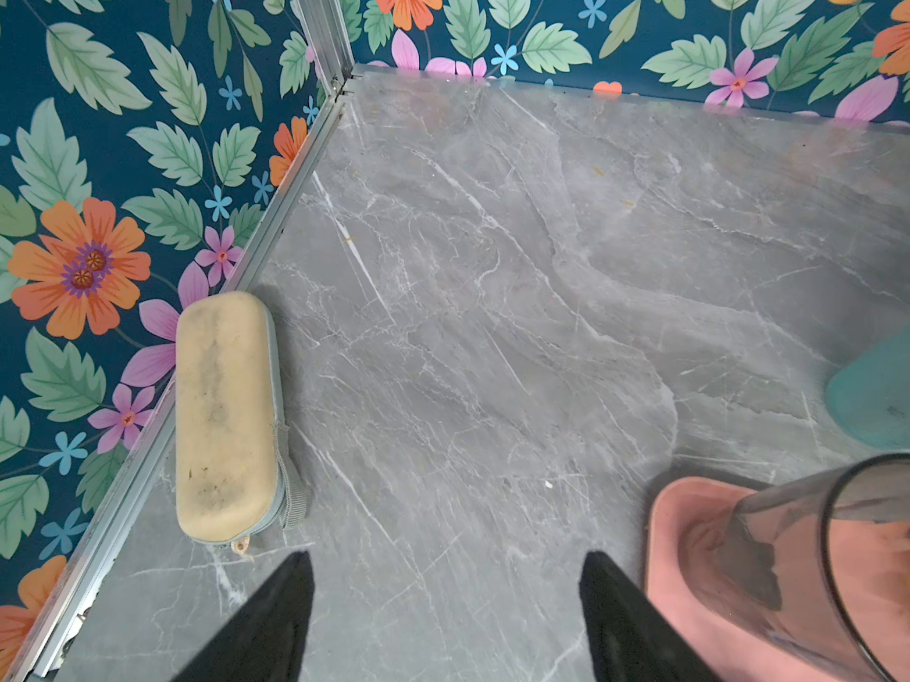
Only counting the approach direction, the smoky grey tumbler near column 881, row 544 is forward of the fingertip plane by 6.3 centimeters.
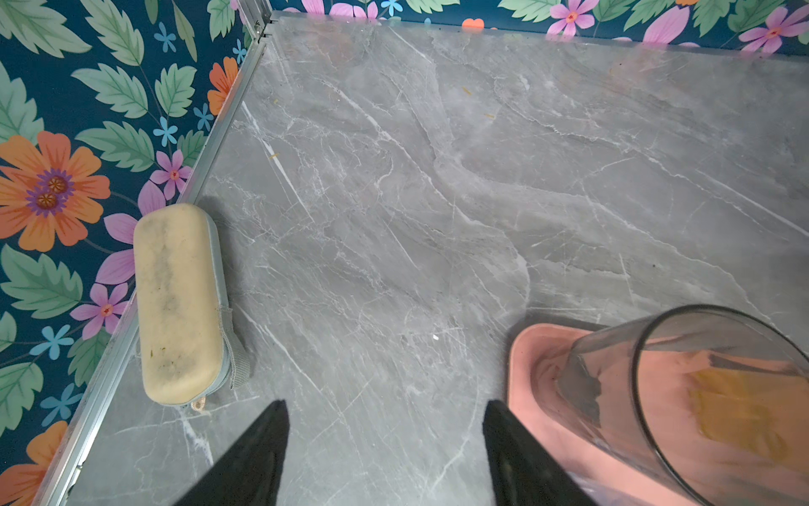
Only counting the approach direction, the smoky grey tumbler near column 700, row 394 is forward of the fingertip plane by 5.7 centimeters.
